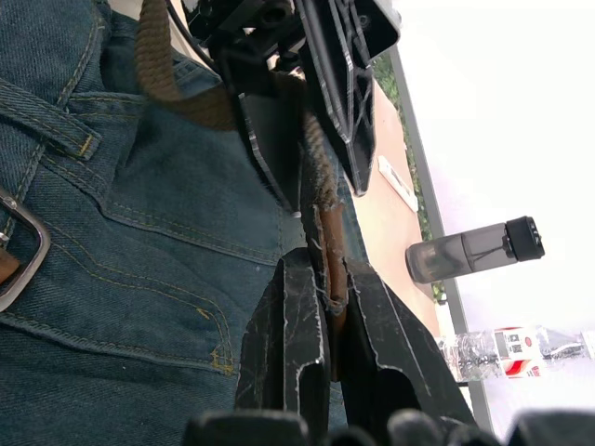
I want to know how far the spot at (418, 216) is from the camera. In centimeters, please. 73.0 cm
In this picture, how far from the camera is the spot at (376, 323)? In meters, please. 0.067 m
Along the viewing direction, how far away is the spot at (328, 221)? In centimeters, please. 7.9 cm
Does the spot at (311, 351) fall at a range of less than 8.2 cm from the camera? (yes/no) yes
